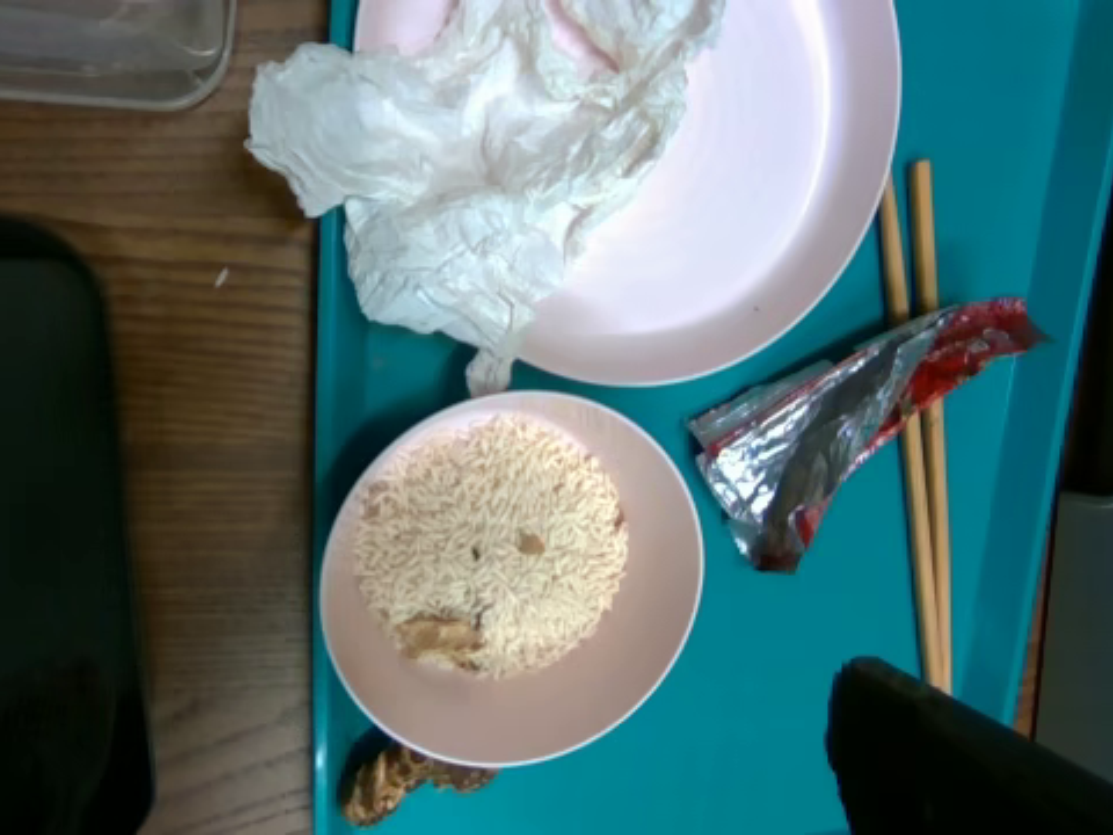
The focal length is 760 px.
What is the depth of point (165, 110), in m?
0.23
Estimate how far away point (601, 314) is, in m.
0.26
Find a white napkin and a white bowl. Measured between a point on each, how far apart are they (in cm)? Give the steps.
White napkin: at (478, 147), depth: about 23.2 cm
White bowl: at (488, 722), depth: about 24.8 cm
Gap in the image plane: about 18.4 cm
Depth gap = 24.8 - 23.2 = 1.6 cm
Total distance = sqrt(gap in the image plane^2 + depth gap^2) = sqrt(18.4^2 + 1.6^2) = 18.5 cm
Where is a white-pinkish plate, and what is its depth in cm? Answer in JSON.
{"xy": [719, 256], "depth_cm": 26.8}
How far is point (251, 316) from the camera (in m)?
0.24
